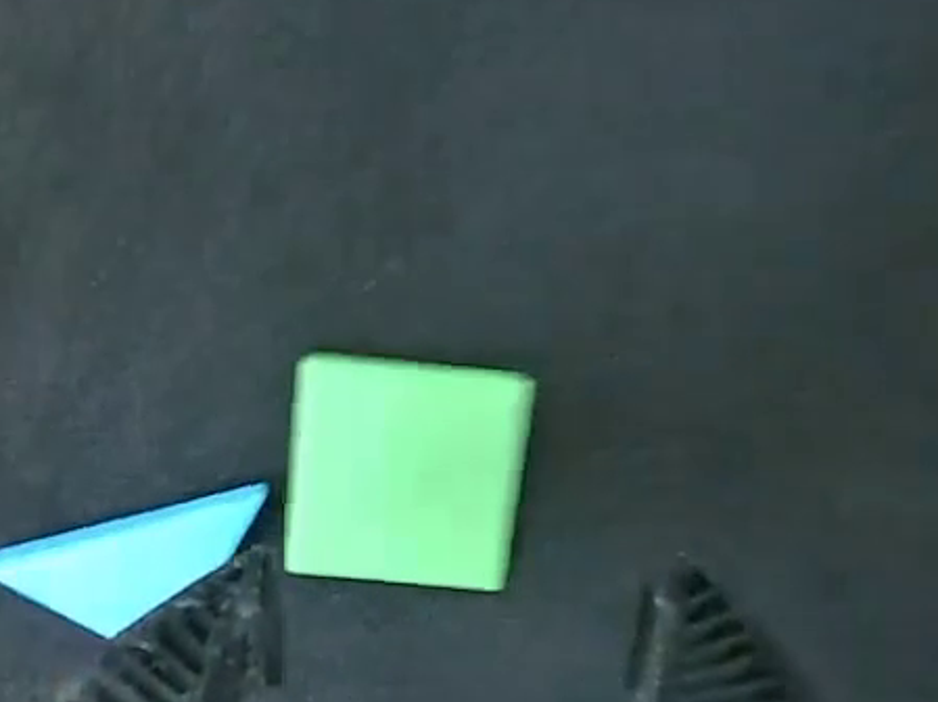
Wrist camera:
Query: To wedge a folded napkin into the gap between the green square at [412, 473] and the blue triangle at [126, 556], which side of the blue triangle at [126, 556] should it go against, from the camera's view: right or left?
Result: right
Query: To help someone find the green square at [412, 473], should I tell them to look right of the blue triangle at [126, 556] in the image?
Result: yes
